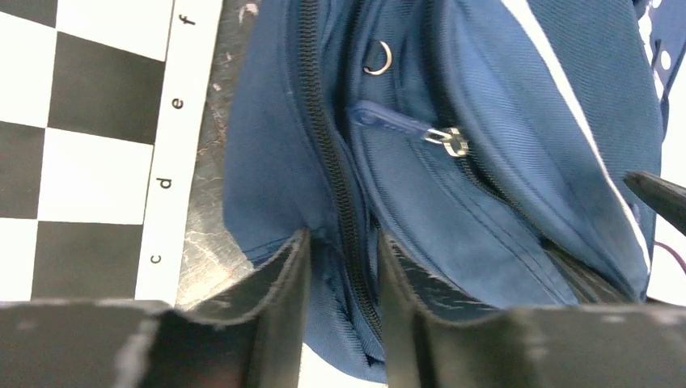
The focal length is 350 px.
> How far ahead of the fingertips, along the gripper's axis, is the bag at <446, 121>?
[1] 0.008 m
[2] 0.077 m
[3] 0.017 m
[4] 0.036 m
4
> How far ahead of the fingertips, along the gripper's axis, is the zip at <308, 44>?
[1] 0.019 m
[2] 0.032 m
2
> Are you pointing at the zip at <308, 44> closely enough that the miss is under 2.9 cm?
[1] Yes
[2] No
2
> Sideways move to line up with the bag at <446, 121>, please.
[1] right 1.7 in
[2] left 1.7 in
1
